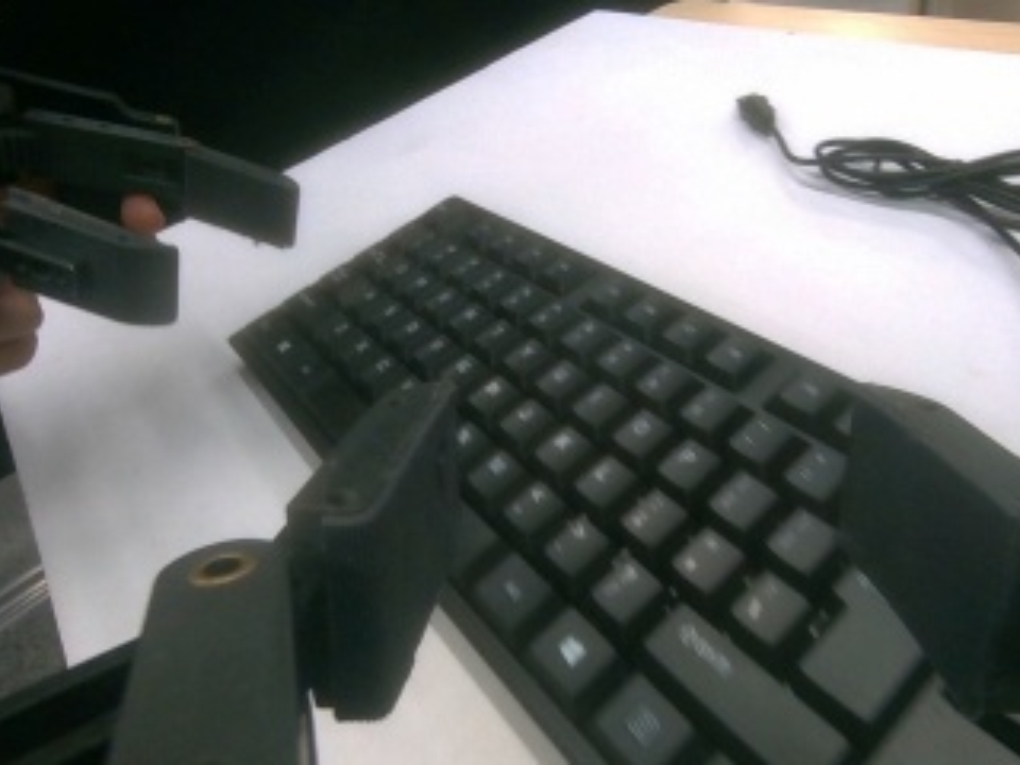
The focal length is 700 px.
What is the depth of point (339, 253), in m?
0.369
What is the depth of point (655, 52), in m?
0.488
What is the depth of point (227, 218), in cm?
24.5
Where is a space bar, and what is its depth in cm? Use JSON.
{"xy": [747, 706], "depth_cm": 14.5}
